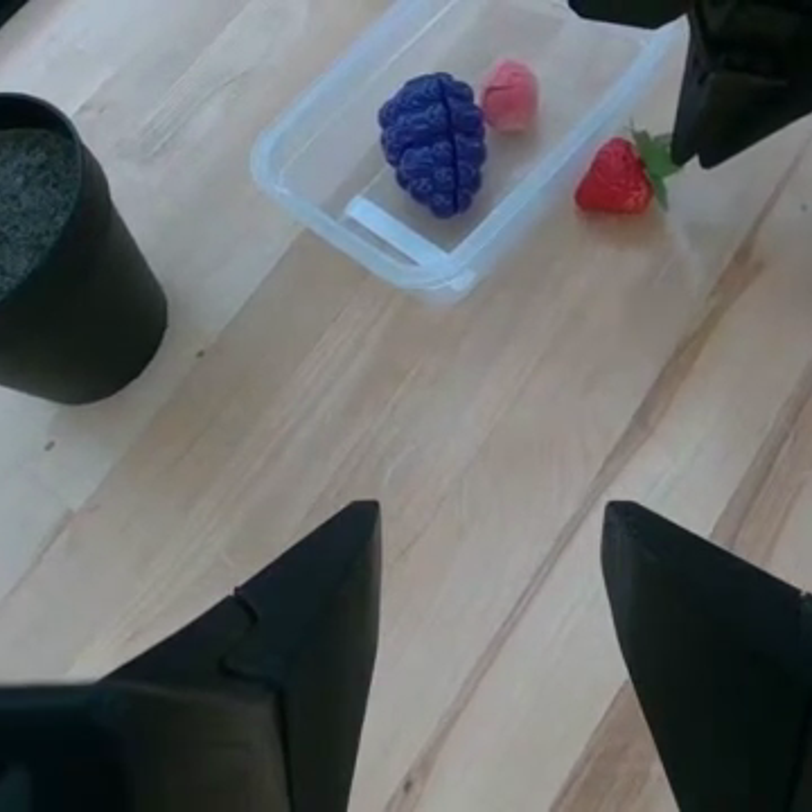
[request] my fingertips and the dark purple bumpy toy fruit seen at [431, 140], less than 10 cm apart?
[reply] no
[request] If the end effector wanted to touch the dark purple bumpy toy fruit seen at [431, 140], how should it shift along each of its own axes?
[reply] 1.0 cm to the left, 5.8 cm up and 24.4 cm forward
